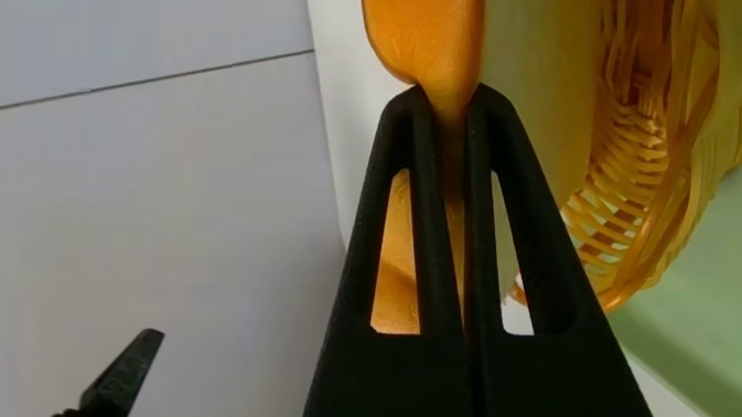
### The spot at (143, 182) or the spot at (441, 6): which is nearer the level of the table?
The one that's lower is the spot at (441, 6).

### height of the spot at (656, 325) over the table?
Relative to the table, the height of the spot at (656, 325) is 0 cm.

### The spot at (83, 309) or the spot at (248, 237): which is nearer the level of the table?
Of the spot at (83, 309) and the spot at (248, 237), the spot at (248, 237) is lower.

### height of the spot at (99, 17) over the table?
The spot at (99, 17) is 17 cm above the table.

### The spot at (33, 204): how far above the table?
Relative to the table, the height of the spot at (33, 204) is 25 cm.

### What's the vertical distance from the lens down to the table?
The camera is 14 cm above the table.

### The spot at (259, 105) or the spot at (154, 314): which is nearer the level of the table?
The one that's lower is the spot at (259, 105).

